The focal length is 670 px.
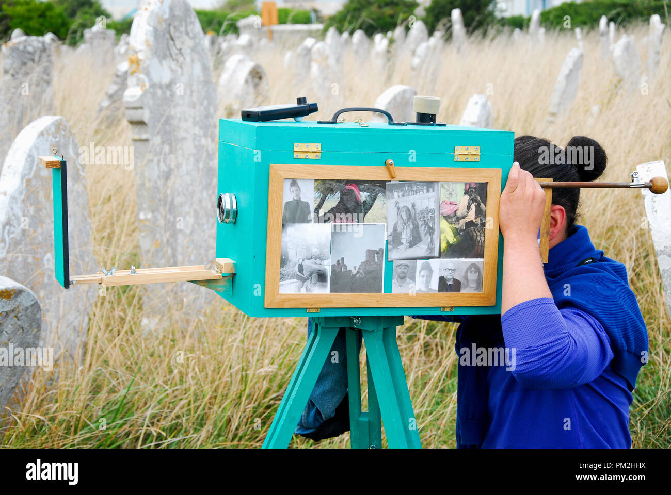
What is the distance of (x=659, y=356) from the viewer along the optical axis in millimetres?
3346

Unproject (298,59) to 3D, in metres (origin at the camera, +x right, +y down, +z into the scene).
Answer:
(-0.57, -2.86, 10.10)

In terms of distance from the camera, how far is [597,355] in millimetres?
1538

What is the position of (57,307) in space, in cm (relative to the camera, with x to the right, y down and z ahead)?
(-126, 27, 302)

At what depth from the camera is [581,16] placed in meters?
17.3

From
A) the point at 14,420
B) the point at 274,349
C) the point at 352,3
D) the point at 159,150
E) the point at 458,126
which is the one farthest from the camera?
the point at 352,3

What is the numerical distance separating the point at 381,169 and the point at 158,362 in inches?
73.3

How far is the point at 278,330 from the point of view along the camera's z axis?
124 inches

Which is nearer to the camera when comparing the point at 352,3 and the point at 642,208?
the point at 642,208

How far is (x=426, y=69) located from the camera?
8.69m

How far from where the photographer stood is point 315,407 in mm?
1948

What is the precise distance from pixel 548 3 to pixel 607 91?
1123 inches

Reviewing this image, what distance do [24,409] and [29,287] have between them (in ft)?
1.88

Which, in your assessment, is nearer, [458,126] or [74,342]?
[458,126]

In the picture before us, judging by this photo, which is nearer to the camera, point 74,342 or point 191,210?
point 74,342

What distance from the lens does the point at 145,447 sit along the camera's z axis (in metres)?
2.63

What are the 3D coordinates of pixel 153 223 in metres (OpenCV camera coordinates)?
(-1.01, -0.14, 3.69)

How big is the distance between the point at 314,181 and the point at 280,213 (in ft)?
0.34

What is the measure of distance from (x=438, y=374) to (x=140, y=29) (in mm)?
2366

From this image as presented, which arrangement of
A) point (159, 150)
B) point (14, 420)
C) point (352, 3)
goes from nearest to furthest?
point (14, 420)
point (159, 150)
point (352, 3)

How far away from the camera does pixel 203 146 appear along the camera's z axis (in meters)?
3.86

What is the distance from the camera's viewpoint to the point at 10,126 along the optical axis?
5.68m

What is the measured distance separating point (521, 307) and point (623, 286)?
37 cm
